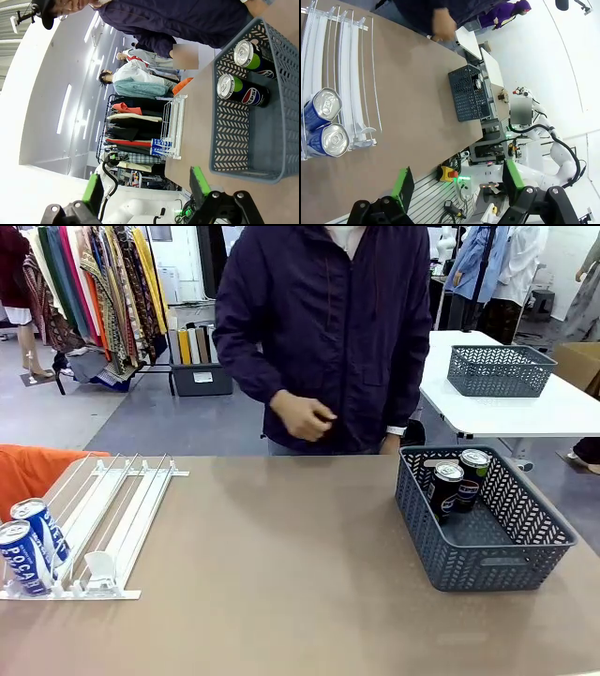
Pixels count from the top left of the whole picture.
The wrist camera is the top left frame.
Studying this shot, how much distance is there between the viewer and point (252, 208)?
79mm
